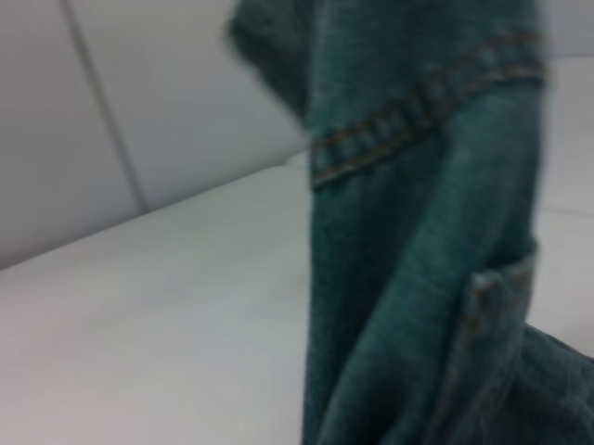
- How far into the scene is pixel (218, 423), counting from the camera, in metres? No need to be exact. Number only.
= 0.29
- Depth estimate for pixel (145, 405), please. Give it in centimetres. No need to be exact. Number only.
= 32
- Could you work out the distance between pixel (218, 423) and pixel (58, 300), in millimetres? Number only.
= 262
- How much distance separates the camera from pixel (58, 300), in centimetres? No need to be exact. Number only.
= 49
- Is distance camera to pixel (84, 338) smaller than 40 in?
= Yes.
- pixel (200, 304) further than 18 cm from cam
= Yes.
